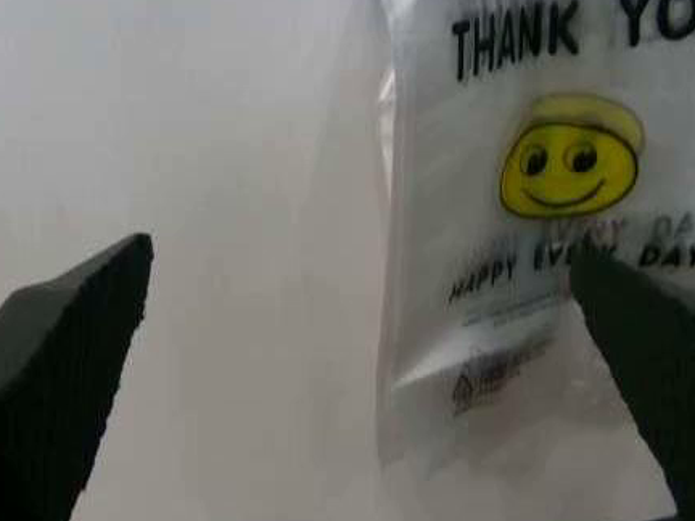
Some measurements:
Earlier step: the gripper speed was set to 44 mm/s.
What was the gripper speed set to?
The gripper speed was set to 44 mm/s.
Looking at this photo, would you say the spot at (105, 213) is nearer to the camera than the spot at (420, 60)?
No.
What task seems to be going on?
Possibly picking up a plastic bag
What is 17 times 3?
17 times 3 is 51.
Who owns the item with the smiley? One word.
Unknown
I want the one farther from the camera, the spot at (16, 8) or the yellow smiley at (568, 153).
The yellow smiley at (568, 153).
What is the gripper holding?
It doesn't seem to be holding anything, as its jaws are wide open.
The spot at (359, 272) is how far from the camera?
18 inches.
